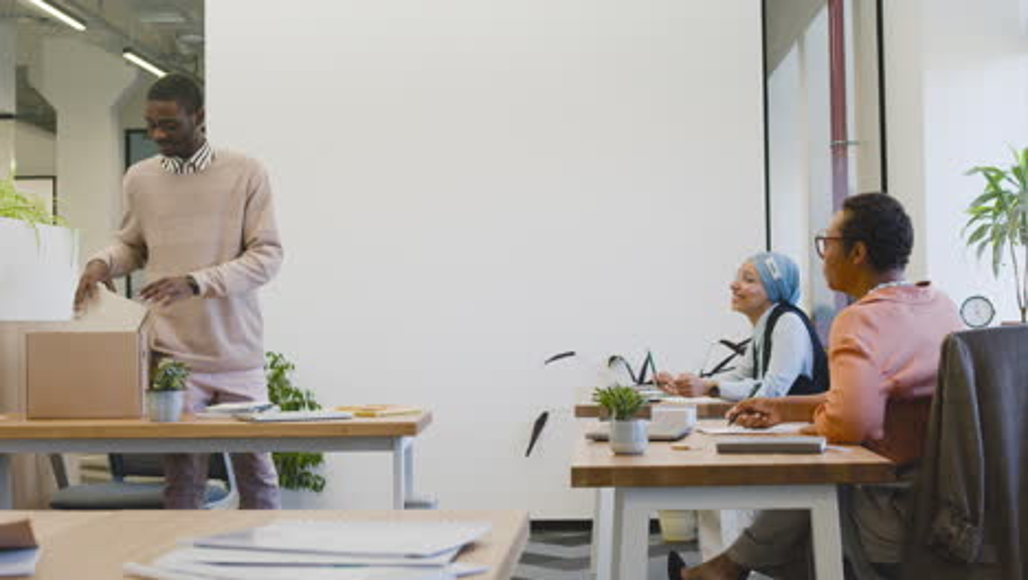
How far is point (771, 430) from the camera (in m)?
2.834
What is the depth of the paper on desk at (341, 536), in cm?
125.1
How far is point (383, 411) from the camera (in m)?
3.375
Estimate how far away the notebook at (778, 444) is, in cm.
235.5
